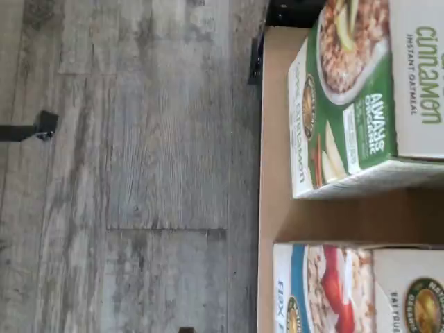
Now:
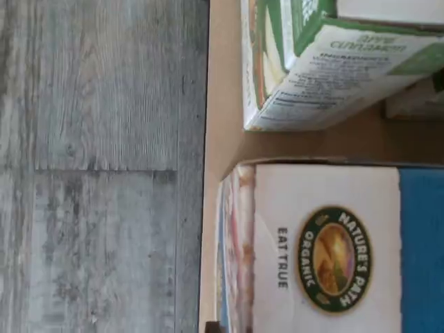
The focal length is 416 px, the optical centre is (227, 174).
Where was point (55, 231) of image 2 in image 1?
[123, 283]
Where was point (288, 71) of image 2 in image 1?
[350, 174]
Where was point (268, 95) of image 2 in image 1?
[326, 182]
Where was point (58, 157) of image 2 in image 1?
[127, 217]
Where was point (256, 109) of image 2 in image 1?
[311, 188]
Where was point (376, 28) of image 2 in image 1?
[423, 161]
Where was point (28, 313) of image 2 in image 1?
out of view
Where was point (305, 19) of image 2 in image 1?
[372, 150]
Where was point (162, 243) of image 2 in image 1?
[215, 294]
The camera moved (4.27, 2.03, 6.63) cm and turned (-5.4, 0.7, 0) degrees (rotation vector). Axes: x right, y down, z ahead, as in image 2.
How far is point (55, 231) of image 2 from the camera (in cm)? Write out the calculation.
Same point in image 1: (123, 283)
Lens distortion: small
With the camera's turn undone = (123, 283) rotated by (5.4, -0.7, 0) degrees = (120, 242)
Shift in x = 120 − 55 = 65 px
Pixels from centre = 120 − 227 = -107 px
Depth = (focal length × move right − pixels from centre × move ahead) ÷ shift = (416 × 4.27 − (-107) × 6.63) ÷ 65 = (1776.32 − (-709.41)) ÷ 65 = 2485.73 ÷ 65 = 38.2 cm
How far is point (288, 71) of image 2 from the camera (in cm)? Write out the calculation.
Same point in image 1: (350, 174)
Lens distortion: small
With the camera's turn undone = (350, 174) rotated by (5.4, -0.7, 0) degrees = (345, 135)
Shift in y = 135 − 71 = 64 px
Pixels from centre = 135 − 174 = -39 px
Depth = (focal length × move down − pixels from centre × move ahead) ÷ shift = (416 × 2.03 − (-39) × 6.63) ÷ 64 = (844.48 − (-258.57)) ÷ 64 = 1103.05 ÷ 64 = 17.2 cm
